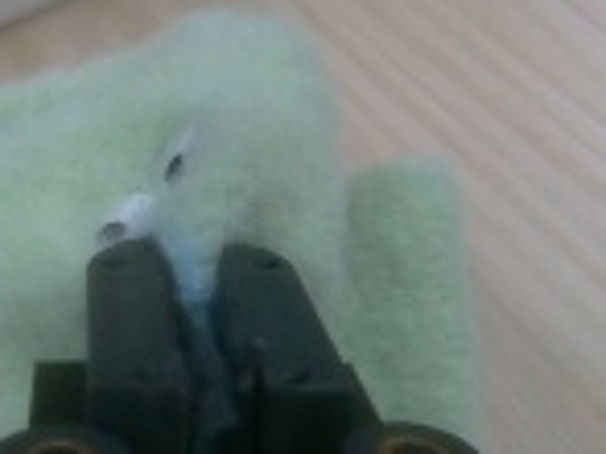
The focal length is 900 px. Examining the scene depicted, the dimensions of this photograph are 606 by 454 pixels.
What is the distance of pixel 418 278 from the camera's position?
0.486ft

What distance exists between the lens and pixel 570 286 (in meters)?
0.20

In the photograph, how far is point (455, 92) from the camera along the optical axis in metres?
0.23

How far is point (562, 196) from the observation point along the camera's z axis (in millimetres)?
216

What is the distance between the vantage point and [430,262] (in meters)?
0.15

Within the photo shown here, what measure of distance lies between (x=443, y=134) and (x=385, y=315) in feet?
0.28

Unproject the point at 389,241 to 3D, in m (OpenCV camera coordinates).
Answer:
(0.013, 0.002, 0.154)

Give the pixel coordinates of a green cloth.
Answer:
[154, 171]

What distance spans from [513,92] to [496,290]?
0.06 metres

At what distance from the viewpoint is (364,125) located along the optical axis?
0.713ft

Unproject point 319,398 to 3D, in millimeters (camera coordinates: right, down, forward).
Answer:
(1, 14, 74)

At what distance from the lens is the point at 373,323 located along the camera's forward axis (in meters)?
0.15

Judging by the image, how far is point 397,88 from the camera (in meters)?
0.23
